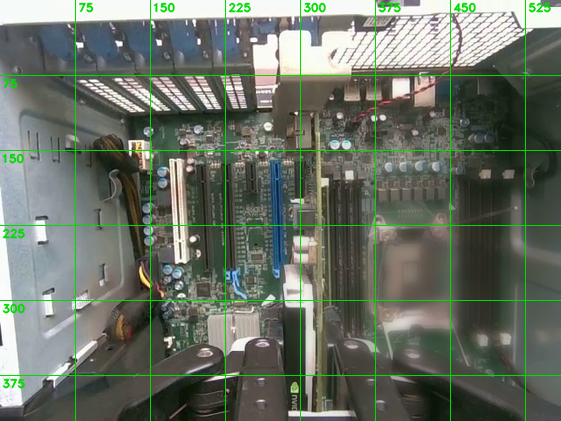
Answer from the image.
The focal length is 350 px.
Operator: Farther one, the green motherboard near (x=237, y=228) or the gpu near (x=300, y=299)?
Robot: The green motherboard.
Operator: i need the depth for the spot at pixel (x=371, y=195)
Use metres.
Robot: ~0.300 meters.
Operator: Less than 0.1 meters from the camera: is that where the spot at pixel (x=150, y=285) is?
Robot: No.
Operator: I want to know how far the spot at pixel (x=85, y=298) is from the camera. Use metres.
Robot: ~0.214 meters.
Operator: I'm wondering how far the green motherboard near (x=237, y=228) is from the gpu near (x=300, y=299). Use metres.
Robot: ~0.173 meters.
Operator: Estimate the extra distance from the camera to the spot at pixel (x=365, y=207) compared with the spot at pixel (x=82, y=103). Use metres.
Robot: ~0.081 meters.
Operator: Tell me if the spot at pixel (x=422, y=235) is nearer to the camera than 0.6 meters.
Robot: Yes.
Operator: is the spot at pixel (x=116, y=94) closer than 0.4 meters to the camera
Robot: Yes.
